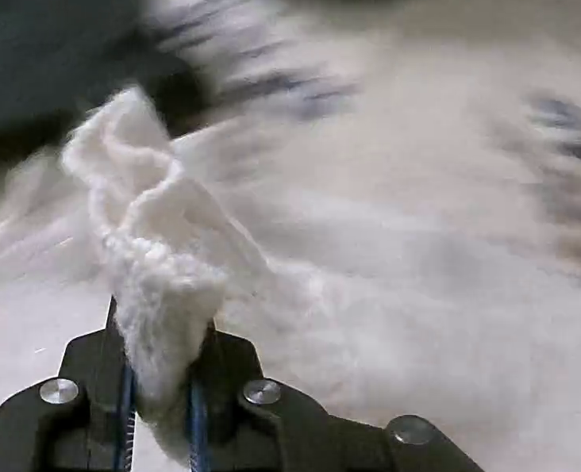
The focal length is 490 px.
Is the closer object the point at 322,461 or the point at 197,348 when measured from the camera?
the point at 322,461

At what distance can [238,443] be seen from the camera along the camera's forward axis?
0.07 metres

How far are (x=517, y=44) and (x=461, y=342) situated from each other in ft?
0.55

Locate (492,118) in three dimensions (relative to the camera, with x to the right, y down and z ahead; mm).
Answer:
(97, -50, 211)

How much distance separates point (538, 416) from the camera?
15.5cm

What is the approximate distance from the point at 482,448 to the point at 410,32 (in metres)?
0.19

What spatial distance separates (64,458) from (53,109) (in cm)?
15.4

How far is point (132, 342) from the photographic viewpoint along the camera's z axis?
0.09 m

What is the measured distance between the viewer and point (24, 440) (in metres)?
0.06

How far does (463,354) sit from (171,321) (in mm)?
120

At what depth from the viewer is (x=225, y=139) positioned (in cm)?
18.9

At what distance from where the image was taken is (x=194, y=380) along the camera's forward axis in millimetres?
83

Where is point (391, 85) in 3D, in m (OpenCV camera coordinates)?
(0.048, -0.066, 0.212)

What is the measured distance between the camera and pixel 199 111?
7.63 inches

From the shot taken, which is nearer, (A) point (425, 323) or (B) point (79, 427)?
(B) point (79, 427)

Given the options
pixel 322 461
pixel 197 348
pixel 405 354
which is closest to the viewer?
pixel 322 461

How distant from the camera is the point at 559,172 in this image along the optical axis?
202 millimetres

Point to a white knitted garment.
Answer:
(162, 235)
